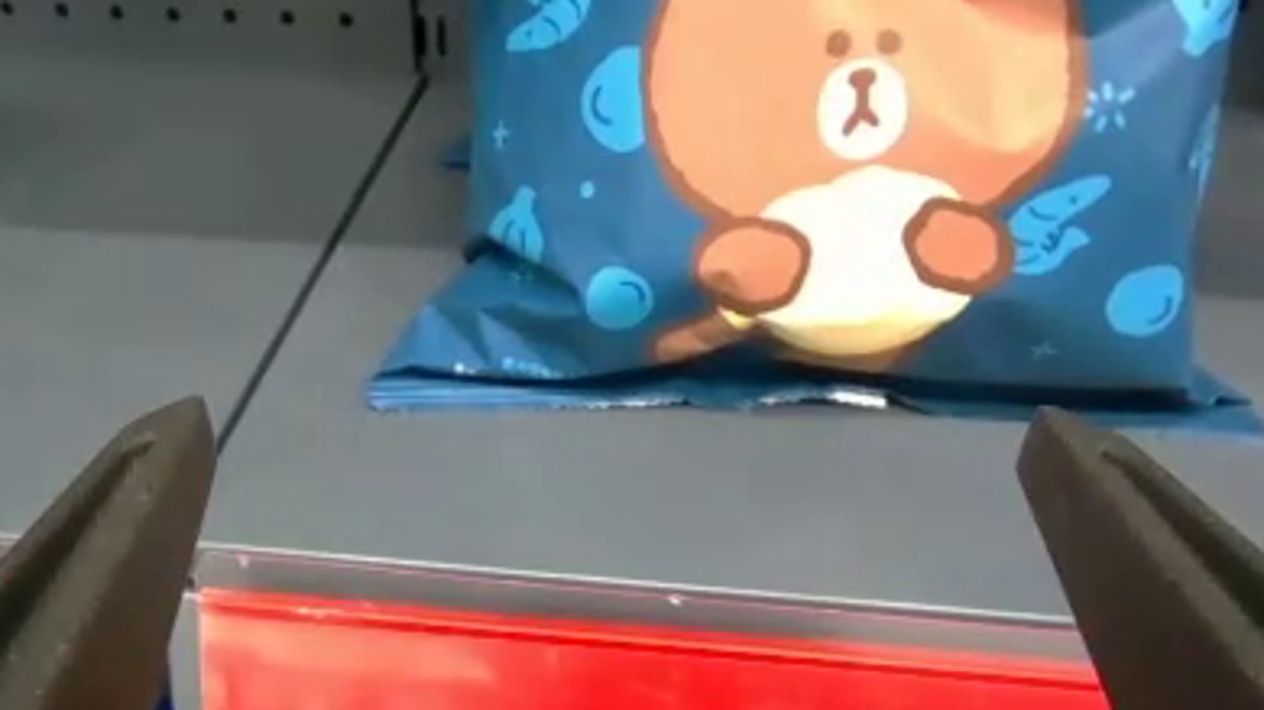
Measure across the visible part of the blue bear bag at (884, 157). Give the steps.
True size ≈ 15.3 cm
Edge pixels: (471, 157), (1210, 157)
Size in pixels = 1210 − 471 = 739 px
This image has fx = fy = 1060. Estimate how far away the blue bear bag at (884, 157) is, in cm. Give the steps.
Distance = focal length × true size ÷ size in pixels = 1060 × 15.3 ÷ 739 = 21.9 cm
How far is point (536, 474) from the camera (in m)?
0.233
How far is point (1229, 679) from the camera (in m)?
0.085
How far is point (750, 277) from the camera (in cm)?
21.6
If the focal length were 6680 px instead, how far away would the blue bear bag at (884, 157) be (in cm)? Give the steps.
Distance = focal length × true size ÷ size in pixels = 6680 × 15.3 ÷ 739 = 138.3 cm
